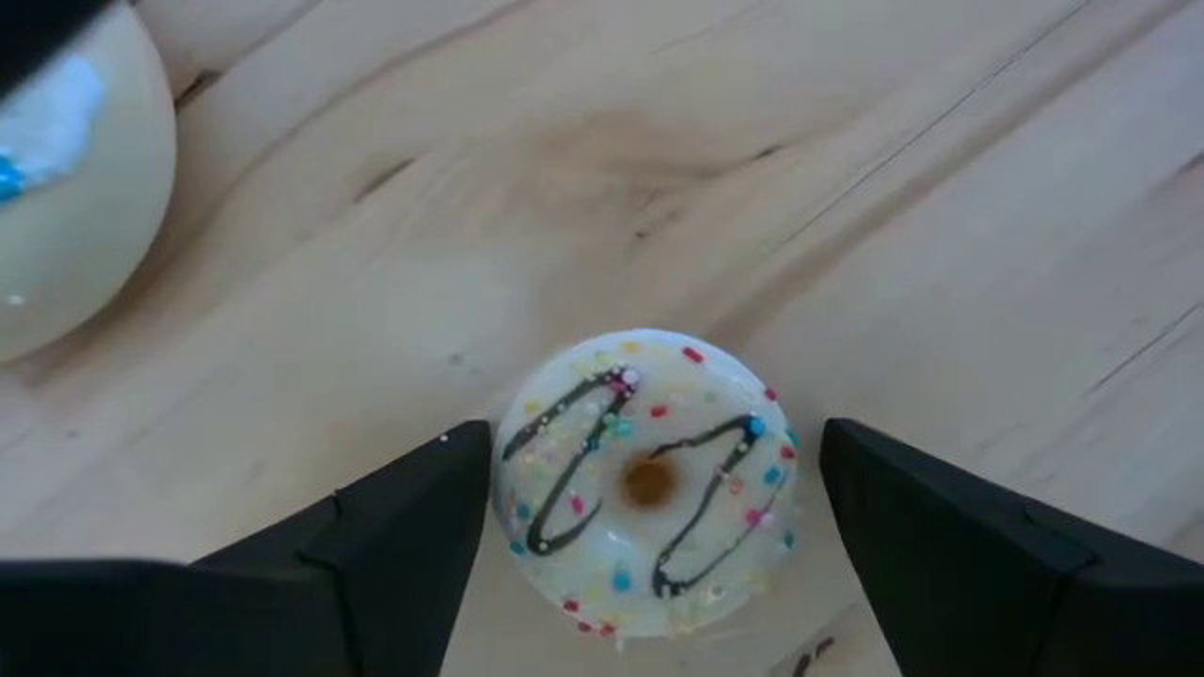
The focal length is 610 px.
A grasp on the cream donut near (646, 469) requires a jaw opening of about 5 cm.
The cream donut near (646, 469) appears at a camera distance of 9 cm.
